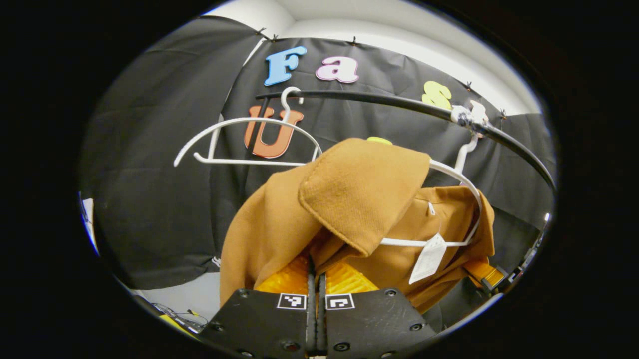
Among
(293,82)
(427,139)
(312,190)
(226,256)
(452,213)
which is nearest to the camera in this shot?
(312,190)

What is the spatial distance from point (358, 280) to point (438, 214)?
13.4 centimetres

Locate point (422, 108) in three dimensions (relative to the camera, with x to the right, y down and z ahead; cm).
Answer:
(11.8, -9.6, 13.5)

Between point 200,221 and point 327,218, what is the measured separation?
3.097 ft

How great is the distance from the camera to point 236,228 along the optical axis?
0.12 m

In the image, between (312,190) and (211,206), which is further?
(211,206)

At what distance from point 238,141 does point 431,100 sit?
961mm

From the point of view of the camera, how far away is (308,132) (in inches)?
26.33

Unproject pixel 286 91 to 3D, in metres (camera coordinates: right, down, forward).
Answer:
(-0.061, -0.192, 0.247)

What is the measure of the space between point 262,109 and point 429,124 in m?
0.65

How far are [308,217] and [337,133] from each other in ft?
2.00

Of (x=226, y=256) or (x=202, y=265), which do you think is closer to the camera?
(x=226, y=256)

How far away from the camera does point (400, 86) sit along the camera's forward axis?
0.53 metres

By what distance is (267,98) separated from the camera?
0.32m

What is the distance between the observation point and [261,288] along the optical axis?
0.07 metres

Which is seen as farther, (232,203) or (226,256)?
(232,203)

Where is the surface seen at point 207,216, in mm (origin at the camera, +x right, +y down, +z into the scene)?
(-638, 227, 719)

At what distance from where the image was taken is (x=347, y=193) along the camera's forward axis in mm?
79

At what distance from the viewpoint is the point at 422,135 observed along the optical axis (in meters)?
0.54

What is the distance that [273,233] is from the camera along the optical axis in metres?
0.10

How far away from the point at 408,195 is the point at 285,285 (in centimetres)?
9.8

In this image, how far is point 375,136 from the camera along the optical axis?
1.979ft

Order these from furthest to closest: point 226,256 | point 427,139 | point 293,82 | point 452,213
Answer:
point 293,82 > point 427,139 > point 452,213 > point 226,256
